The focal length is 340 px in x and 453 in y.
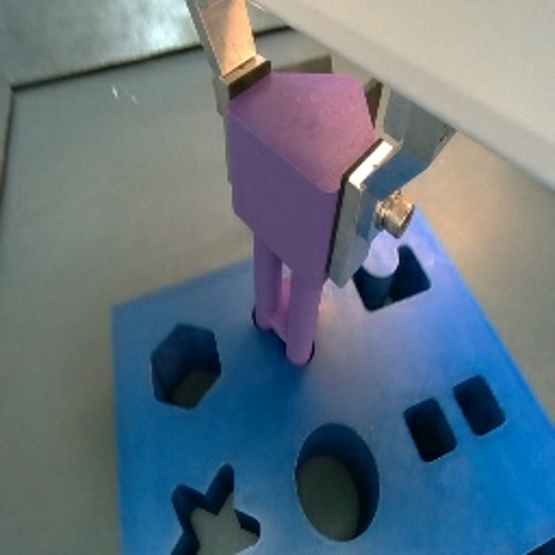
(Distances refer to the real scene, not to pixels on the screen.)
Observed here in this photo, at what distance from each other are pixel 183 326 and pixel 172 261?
0.10 meters

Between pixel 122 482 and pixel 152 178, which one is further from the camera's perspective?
pixel 152 178

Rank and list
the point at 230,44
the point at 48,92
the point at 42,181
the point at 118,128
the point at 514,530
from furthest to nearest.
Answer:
the point at 48,92 > the point at 118,128 > the point at 42,181 > the point at 514,530 > the point at 230,44

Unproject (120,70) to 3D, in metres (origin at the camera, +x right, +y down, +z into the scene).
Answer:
(-0.197, -0.205, 0.440)

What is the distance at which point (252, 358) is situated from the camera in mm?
203

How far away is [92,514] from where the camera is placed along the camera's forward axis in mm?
211

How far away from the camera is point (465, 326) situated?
0.21 m

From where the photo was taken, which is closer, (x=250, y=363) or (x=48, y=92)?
(x=250, y=363)

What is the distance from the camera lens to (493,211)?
0.33m

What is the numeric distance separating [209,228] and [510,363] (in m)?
0.24

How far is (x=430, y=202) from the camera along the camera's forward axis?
0.33 m

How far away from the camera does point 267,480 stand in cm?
17.3

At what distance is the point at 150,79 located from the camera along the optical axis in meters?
0.43

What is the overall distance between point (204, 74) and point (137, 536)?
39.7 cm

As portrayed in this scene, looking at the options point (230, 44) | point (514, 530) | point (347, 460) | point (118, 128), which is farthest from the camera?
point (118, 128)

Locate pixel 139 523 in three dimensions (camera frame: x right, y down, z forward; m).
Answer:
(-0.064, 0.090, 0.165)

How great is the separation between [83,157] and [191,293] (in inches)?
9.06

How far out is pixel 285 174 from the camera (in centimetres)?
13.6

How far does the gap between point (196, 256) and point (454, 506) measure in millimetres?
230

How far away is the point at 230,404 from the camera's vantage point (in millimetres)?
191

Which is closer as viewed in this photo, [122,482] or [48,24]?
[122,482]

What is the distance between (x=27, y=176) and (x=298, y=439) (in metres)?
0.35

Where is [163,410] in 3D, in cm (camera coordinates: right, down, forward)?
(-6.0, 5.5, 18.9)
